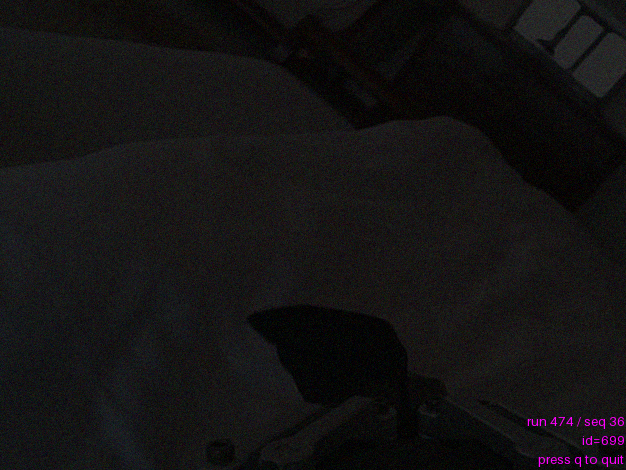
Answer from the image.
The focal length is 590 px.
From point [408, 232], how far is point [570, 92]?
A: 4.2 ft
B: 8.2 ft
B
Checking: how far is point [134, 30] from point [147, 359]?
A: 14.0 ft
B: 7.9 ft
B
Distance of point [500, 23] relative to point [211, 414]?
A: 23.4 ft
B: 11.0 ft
B
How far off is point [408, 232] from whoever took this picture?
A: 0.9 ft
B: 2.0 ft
B
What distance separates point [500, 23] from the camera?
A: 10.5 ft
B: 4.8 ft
A
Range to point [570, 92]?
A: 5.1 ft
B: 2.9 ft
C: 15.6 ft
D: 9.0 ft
D
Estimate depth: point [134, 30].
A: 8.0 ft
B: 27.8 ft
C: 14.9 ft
A
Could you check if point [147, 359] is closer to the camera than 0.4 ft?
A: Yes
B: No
B
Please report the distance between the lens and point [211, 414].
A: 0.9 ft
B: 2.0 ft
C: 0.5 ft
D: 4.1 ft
A
